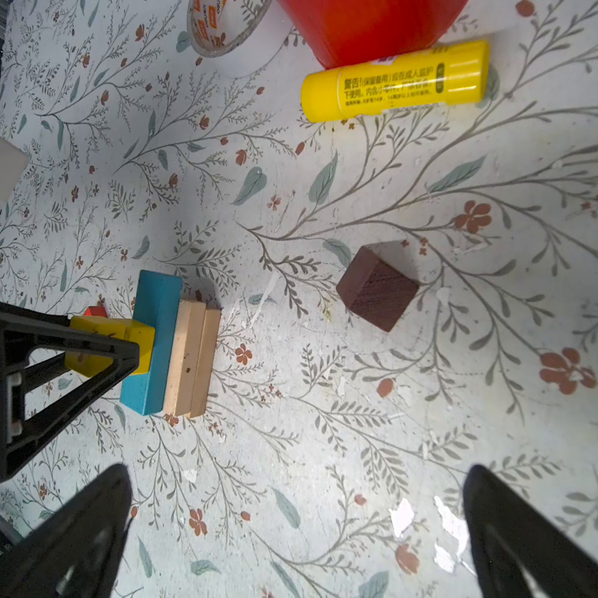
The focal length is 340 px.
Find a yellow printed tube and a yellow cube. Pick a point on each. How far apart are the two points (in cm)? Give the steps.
Yellow printed tube: pixel (436, 75), depth ≈ 15.9 cm
Yellow cube: pixel (123, 329), depth ≈ 20.5 cm
Gap in the image plane ≈ 20.8 cm
Depth gap = 20.5 - 15.9 = 4.6 cm
Straight-line distance = sqrt(gap in the image plane^2 + depth gap^2) = sqrt(20.8^2 + 4.6^2) = 21.3 cm
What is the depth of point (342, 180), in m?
0.208
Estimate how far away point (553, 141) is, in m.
0.152
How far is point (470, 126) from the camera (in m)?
0.171
